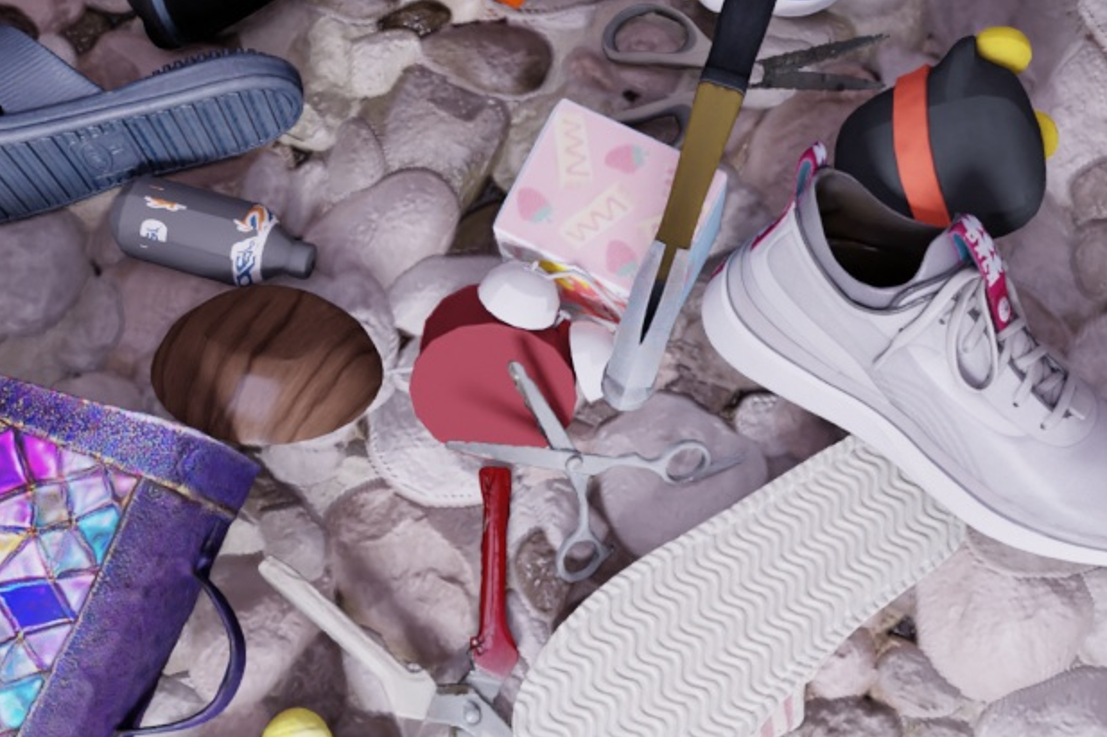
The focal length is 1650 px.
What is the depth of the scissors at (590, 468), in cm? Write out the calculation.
Edge pixels: (447, 442), (733, 462)
Real span across the view: about 14.4 cm
Span in the image = sqrt((733 - 447)^2 + (462 - 442)^2) = 287 px
Depth = focal length * real span / span in the image = 1650 * 14.4 / 287 = 82.8 cm
